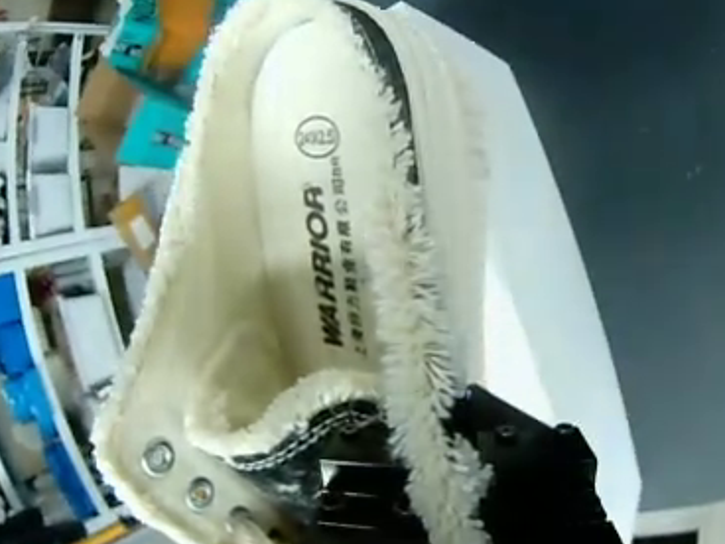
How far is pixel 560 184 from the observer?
0.873 ft

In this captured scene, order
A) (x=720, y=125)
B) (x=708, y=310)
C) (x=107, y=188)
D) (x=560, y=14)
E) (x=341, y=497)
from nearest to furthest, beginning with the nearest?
(x=341, y=497)
(x=720, y=125)
(x=708, y=310)
(x=560, y=14)
(x=107, y=188)

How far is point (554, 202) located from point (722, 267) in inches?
5.11

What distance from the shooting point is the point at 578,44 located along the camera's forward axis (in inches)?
9.19

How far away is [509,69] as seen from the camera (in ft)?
0.88

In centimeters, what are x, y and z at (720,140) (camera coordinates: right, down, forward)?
(22.6, -8.5, 18.5)

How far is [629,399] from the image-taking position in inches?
10.24

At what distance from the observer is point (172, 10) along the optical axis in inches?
49.95

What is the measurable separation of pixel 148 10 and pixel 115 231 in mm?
1050

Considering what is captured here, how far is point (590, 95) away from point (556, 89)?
25 millimetres

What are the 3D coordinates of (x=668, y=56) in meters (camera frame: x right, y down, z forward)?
(0.196, -0.146, 0.193)

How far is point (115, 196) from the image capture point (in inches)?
75.58

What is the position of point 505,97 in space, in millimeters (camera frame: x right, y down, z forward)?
(90, -115, 245)

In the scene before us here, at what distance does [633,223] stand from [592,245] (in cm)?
3.4

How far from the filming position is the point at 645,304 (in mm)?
242

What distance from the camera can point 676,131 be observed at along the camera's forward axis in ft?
0.67

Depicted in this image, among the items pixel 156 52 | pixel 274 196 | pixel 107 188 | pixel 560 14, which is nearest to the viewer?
pixel 274 196

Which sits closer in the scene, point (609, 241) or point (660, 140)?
point (660, 140)

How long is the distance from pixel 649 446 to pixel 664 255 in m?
0.16

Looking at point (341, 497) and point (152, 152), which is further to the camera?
point (152, 152)

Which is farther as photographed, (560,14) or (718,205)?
(560,14)

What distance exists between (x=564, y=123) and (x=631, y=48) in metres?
0.08

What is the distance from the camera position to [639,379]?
0.829 feet
